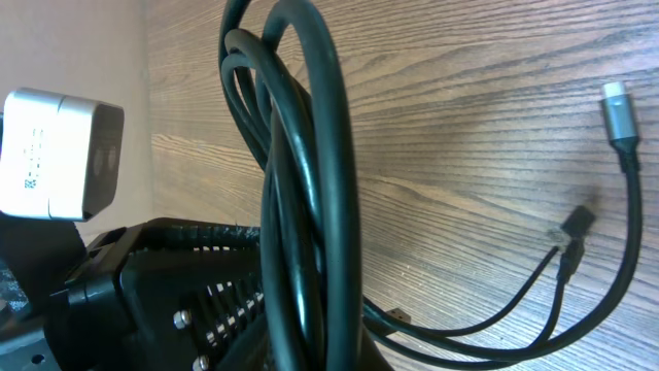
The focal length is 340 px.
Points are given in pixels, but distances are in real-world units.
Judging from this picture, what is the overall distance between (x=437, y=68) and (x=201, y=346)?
271 millimetres

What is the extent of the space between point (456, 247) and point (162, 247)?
0.237 meters

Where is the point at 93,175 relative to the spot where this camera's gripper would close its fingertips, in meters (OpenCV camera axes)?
(-0.085, -0.038, 0.026)

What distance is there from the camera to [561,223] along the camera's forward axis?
9.37 inches

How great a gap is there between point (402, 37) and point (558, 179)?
0.180m

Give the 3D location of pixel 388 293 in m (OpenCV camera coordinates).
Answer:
(0.065, 0.115, 0.352)

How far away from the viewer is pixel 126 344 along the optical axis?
0.372 ft

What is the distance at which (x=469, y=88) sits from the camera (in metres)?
0.273

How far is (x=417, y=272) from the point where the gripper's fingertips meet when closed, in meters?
0.252

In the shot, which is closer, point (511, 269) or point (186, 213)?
point (511, 269)

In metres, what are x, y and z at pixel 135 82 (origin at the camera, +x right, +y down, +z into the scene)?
(-0.440, -0.232, 0.763)

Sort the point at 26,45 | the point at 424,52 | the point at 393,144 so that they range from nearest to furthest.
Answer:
the point at 424,52 → the point at 393,144 → the point at 26,45

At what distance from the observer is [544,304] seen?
0.251 m

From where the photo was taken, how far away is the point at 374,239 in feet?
1.174

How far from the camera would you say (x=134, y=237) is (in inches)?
5.93

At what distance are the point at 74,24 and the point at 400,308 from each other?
80.8 cm

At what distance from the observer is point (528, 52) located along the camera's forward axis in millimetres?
241

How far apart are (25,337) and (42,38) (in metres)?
0.787

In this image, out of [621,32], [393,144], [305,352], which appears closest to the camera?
[305,352]

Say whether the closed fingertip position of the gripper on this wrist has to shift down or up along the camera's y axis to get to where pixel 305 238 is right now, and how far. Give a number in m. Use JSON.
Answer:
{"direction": "up", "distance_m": 0.024}

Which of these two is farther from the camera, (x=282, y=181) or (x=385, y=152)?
(x=385, y=152)

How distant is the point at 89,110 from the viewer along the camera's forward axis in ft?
0.372

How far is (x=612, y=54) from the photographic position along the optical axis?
0.210 m

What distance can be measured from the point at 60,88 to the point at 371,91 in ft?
2.234

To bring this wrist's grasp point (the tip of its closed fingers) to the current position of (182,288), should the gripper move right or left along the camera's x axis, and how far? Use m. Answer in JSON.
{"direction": "left", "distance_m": 0.053}

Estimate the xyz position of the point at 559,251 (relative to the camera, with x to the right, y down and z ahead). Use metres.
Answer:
(0.169, 0.049, 0.240)

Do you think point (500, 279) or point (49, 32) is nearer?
point (500, 279)
